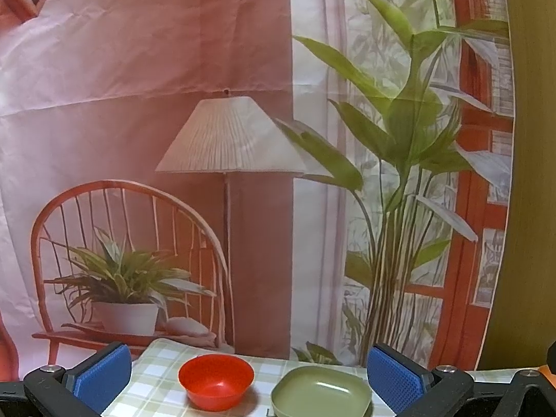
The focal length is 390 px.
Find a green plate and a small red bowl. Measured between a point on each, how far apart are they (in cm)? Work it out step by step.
Green plate: at (316, 398), depth: about 57.1 cm
Small red bowl: at (216, 382), depth: about 60.0 cm
Offset in the image plane: about 16.0 cm
Depth offset = 60.0 - 57.1 = 2.9 cm
Straight-line distance = sqrt(offset in the image plane^2 + depth offset^2) = sqrt(16.0^2 + 2.9^2) = 16.3 cm
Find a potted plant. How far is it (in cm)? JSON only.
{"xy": [127, 287], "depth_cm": 71.7}
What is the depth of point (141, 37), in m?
0.53
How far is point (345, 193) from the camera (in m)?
0.60
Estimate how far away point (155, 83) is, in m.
0.56
